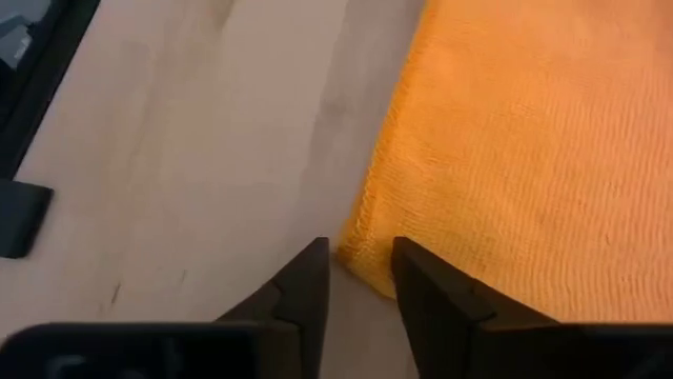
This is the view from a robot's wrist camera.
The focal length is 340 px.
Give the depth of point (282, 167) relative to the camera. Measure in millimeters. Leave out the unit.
120
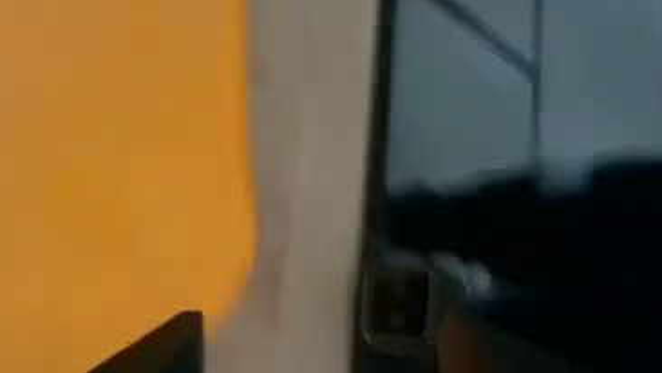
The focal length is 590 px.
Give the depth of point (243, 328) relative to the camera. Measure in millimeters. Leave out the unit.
277
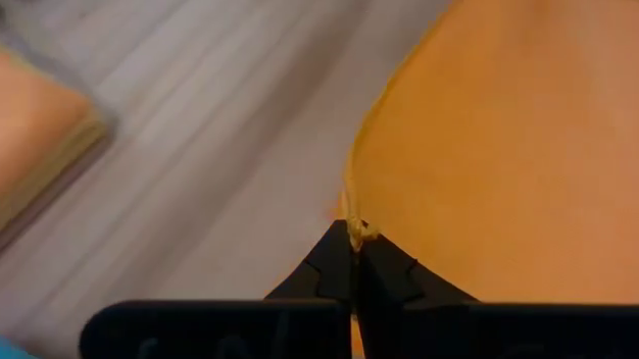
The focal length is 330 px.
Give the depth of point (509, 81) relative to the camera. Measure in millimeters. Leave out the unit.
216
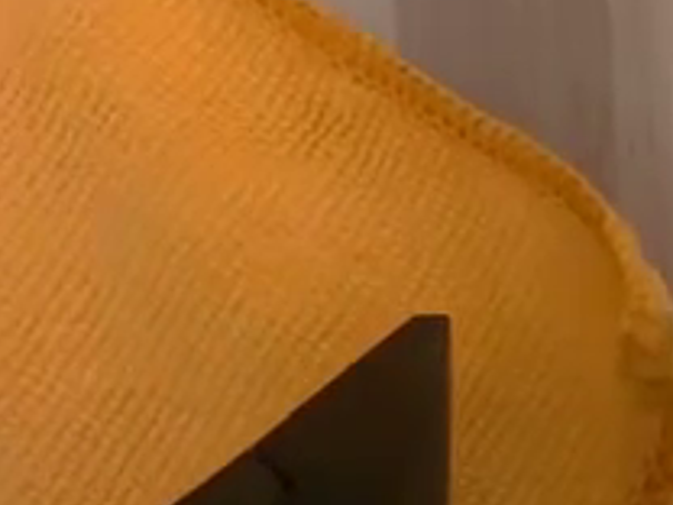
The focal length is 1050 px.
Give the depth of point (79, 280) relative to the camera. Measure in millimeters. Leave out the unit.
135
